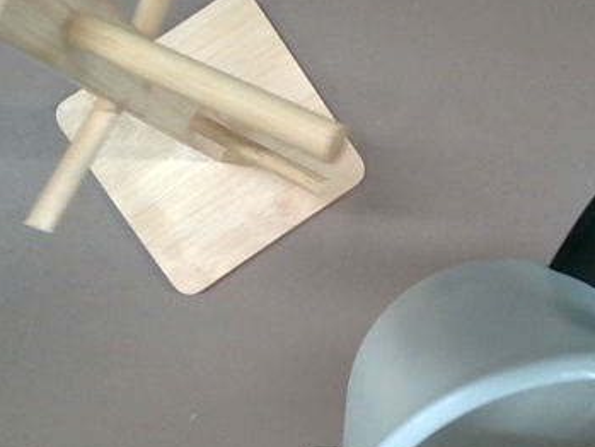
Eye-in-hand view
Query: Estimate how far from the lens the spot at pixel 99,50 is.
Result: roughly 173 mm
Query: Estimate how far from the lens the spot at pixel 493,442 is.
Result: roughly 186 mm
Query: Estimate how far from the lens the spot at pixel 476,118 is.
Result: roughly 481 mm
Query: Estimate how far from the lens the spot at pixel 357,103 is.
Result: roughly 485 mm
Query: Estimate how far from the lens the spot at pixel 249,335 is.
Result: roughly 488 mm
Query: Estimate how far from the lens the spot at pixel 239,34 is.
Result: roughly 479 mm
